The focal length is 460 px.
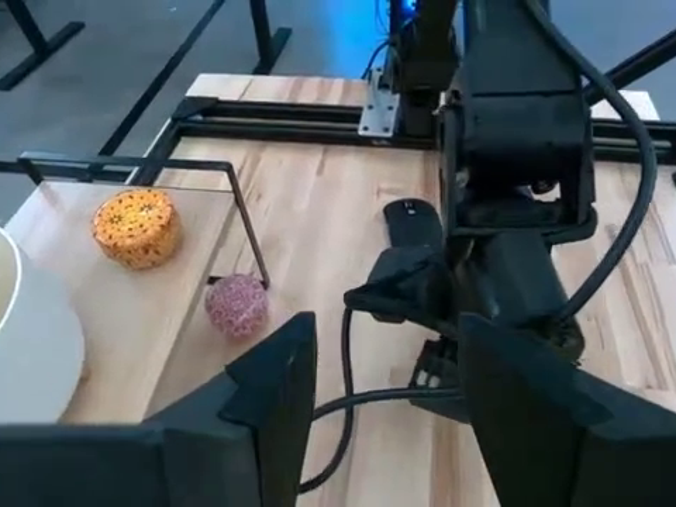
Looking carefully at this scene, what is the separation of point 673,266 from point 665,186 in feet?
0.525

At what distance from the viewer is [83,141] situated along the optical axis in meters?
2.092

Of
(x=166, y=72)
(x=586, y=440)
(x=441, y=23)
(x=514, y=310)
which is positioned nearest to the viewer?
(x=586, y=440)

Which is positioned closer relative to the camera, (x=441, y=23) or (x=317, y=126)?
(x=441, y=23)

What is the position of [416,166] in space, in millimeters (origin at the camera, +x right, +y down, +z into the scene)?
(115, -127, 668)

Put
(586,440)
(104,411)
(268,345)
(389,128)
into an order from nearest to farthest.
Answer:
(586,440) → (268,345) → (104,411) → (389,128)

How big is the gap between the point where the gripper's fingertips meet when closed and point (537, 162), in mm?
173

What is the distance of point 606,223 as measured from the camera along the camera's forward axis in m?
0.580

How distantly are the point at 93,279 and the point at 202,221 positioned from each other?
0.093m

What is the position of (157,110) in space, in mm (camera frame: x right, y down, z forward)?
(-890, -704, 2259)

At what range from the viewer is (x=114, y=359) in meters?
0.298

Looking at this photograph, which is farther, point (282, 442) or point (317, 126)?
point (317, 126)

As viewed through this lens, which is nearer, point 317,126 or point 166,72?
point 317,126

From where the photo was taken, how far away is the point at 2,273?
267 millimetres

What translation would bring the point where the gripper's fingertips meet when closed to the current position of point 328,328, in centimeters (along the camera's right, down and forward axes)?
(-2.2, 6.1, 38.3)

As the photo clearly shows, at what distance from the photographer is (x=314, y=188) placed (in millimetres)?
649

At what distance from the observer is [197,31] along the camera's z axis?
111.79 inches

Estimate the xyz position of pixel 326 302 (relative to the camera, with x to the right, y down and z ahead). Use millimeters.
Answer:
(-13, 55, 516)

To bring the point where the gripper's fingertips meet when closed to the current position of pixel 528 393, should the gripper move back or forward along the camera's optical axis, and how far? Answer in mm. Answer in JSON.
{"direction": "back", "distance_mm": 38}

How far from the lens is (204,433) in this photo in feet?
0.180

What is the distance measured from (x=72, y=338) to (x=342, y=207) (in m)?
0.402

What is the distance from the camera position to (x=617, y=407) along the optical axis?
2.40 inches

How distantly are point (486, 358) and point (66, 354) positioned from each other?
0.255 m

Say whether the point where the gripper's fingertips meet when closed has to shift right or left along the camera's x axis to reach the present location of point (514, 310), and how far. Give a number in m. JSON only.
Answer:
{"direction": "right", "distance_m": 0.072}

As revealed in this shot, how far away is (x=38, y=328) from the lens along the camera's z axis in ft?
0.786

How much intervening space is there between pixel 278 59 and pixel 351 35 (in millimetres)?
527
